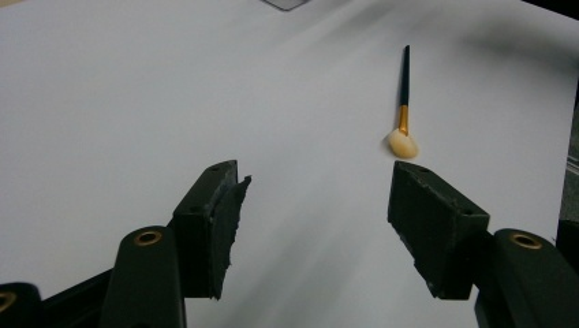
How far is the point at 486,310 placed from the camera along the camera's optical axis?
0.064 meters

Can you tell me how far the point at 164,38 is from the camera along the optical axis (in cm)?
28.5

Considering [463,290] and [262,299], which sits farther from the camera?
[262,299]

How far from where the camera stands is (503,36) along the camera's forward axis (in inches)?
14.33

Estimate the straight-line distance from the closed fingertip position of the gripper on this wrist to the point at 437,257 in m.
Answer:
0.050

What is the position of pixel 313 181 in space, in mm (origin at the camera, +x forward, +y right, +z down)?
(206, 16, 12)

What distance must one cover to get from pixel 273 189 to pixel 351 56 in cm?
17.8

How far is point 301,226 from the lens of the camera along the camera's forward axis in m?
0.185

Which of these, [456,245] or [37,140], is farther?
[37,140]

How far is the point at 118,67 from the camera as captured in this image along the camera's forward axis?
0.253 meters

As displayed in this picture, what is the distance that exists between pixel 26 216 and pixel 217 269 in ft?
0.530

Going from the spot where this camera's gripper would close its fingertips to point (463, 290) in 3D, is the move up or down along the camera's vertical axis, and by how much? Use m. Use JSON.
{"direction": "down", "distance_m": 0.024}

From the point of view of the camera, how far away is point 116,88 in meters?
0.239

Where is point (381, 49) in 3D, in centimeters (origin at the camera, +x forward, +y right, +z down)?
(31.5, 9.8, -12.2)

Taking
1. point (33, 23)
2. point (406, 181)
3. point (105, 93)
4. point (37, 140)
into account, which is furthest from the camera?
point (33, 23)

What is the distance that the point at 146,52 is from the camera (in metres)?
0.269

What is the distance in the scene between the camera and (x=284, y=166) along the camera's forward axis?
21.1 cm

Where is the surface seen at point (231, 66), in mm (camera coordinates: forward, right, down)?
(271, -53, -89)

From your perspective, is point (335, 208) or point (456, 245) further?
point (335, 208)

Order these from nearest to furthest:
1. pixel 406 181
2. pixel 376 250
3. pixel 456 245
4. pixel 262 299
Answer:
pixel 456 245, pixel 406 181, pixel 262 299, pixel 376 250

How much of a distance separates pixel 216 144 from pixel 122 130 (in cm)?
6.9

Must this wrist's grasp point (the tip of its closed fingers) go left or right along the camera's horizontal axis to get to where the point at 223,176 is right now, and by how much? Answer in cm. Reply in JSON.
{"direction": "left", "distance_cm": 2.9}

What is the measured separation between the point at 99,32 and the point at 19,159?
0.152 m

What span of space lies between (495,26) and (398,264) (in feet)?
1.203

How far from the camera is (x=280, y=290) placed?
161mm

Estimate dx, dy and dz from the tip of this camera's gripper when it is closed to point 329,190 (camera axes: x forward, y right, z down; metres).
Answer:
(0.089, 0.018, 0.011)

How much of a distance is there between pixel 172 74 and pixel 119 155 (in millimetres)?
91
